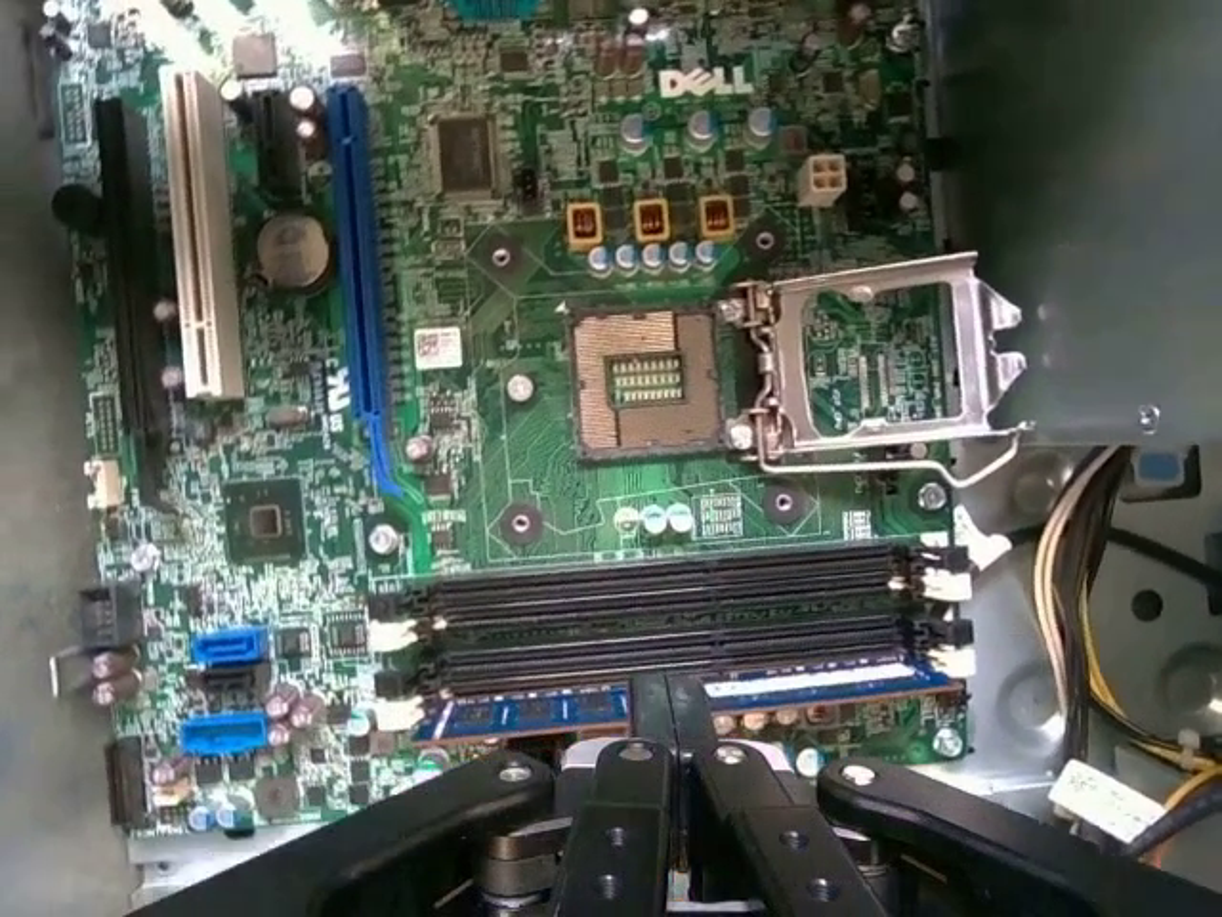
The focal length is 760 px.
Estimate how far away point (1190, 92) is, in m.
0.14
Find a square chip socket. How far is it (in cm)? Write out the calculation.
Location: (648, 379)
Edges: (640, 311), (651, 454)
Span in pixels = sqrt((651 - 640)**2 + (454 - 311)**2) = 143 px
Physical span ~ 4.0 cm
Distance from the camera = focal length * physical span / span in pixels = 760 * 4.0 / 143 = 21.3 cm
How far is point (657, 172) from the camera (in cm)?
21.4
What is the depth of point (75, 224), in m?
0.20
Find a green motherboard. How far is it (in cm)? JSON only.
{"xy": [480, 440], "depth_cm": 21.4}
